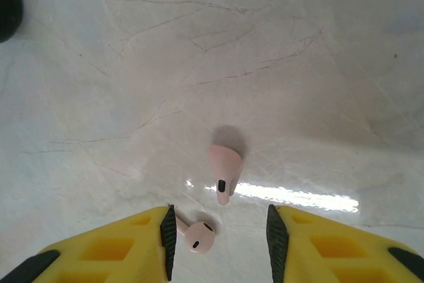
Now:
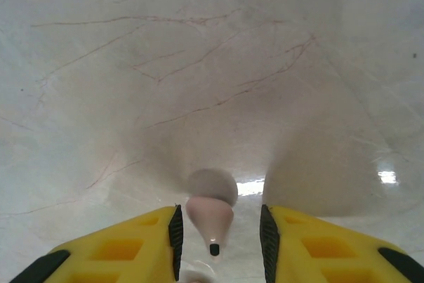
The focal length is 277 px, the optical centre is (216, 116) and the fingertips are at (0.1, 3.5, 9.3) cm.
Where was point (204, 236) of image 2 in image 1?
[217, 182]
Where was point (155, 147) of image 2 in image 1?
[193, 102]
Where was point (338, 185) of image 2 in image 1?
[327, 154]
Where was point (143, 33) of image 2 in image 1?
[200, 14]
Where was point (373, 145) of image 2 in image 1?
[358, 124]
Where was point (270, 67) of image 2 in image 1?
[286, 51]
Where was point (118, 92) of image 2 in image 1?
[174, 55]
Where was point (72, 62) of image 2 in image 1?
[147, 29]
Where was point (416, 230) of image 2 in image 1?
[387, 205]
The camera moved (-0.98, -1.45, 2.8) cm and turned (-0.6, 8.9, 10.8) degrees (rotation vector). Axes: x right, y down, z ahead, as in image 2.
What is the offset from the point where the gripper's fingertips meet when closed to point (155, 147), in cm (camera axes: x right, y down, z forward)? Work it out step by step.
In image 1: (193, 102)
Lens distortion: small
Corrected for the turn = (193, 102) rotated by (0.6, -8.9, -10.8) degrees = (146, 108)
Shift in y = 108 - 147 = -39 px
Pixels from centre = 108 - 116 = -8 px
Depth = (focal length · move down - pixels from centre · move ahead) / shift = (277 · (-1.45) - (-8) · 2.8) / (-39) = (-401.65 - (-22.4)) / (-39) = -379.25 / (-39) = 9.7 cm
Right of the camera = (x - centre x) · depth / focal length = (155 - 216) · 9.7 / 277 = -2.1 cm
Down from the camera = (y - centre y) · depth / focal length = (147 - 116) · 9.7 / 277 = 1.1 cm
From the fingertips = (right, down, depth) - fingertips = (-2.1, 1.1, 9.7) - (0.1, 3.5, 9.3) = (-2.2, -2.4, 0.4) cm
Between the fingers? no
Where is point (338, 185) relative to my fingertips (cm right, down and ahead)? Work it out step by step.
In image 1: (327, 154)
Lens distortion: small
Corrected for the turn = (327, 154) rotated by (0.6, -8.9, -10.8) degrees = (284, 133)
Shift in x = 284 - 338 = -54 px
Pixels from centre = 284 - 216 = 68 px
Depth = (focal length · move right - pixels from centre · move ahead) / shift = (277 · (-0.98) - 68 · 2.8) / (-54) = (-271.46 - 190.4) / (-54) = -461.86 / (-54) = 8.6 cm
Right of the camera = (x - centre x) · depth / focal length = (338 - 216) · 8.6 / 277 = 3.8 cm
Down from the camera = (y - centre y) · depth / focal length = (185 - 116) · 8.6 / 277 = 2.1 cm
From the fingertips = (right, down, depth) - fingertips = (3.8, 2.1, 8.6) - (0.1, 3.5, 9.3) = (3.7, -1.4, -0.7) cm
Between the fingers? maybe
